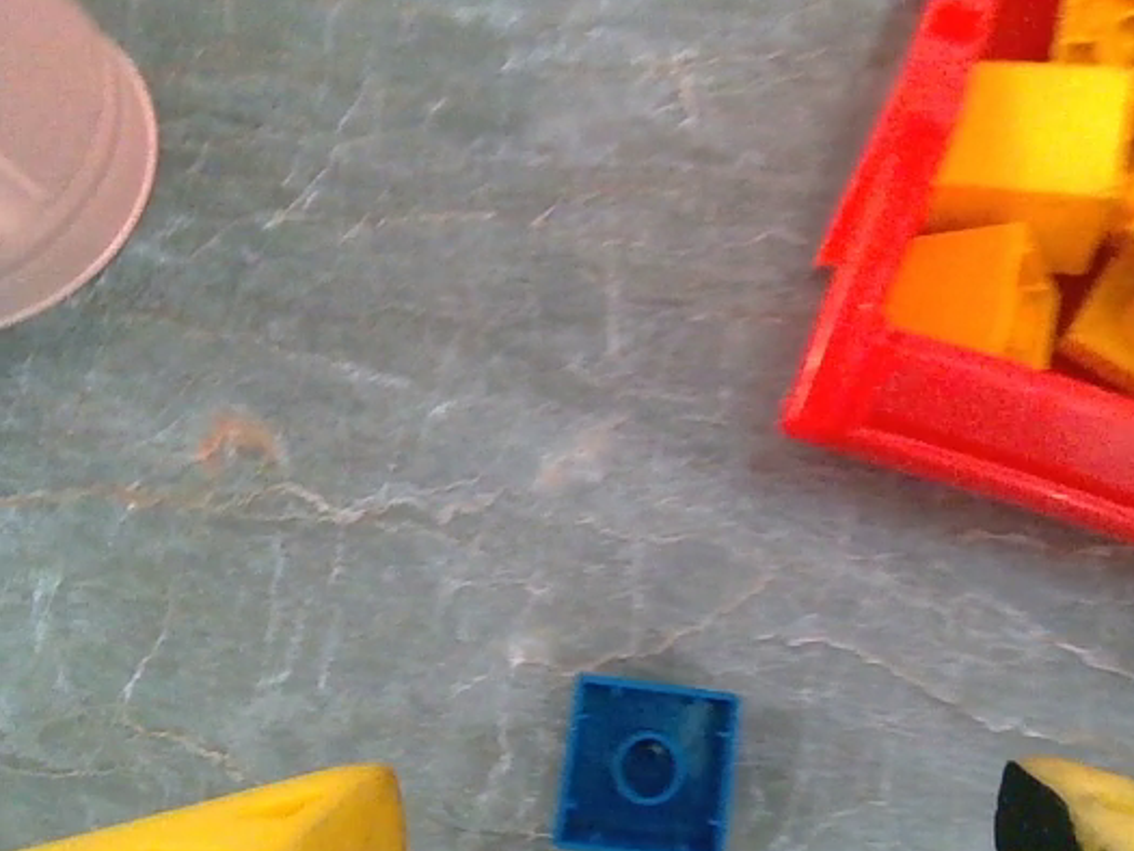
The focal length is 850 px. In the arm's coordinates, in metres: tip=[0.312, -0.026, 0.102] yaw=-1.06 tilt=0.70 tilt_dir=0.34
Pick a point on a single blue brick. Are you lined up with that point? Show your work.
Single blue brick: pixel (646, 770)
Going straight down, the gripper lands at: (641, 762)
Gap right in the image ~ 0.001 m
Gap up in the image ~ -0.002 m
Image right, in the arm's axes = (cos(yaw), sin(yaw)) = (cos(-1.06), sin(-1.06)) = (0.489, -0.872)
Image up, in the arm's axes = (-sin(yaw), cos(yaw)) = (0.872, 0.489)
Move = gap right * image right + gap up * image up = 0.001 * (0.489, -0.872) + (-0.002) * (0.872, 0.489) = (-0.001, -0.002) m
Target = tip + move = (0.312, -0.026) + (-0.001, -0.002) = (0.311, -0.028) m
Distance to move = sqrt((-0.001)**2 + (-0.002)**2) = 0.002 m
Lined up (within 0.02 m)? 0.002 < 0.02, so yes
